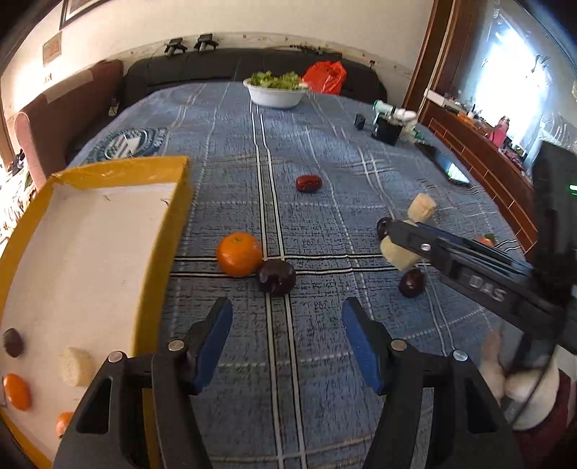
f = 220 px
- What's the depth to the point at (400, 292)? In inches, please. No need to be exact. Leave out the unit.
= 7
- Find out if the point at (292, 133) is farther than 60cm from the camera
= no
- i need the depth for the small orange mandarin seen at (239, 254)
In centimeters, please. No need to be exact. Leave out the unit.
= 16
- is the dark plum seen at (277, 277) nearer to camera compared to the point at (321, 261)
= yes
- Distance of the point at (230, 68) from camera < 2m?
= yes
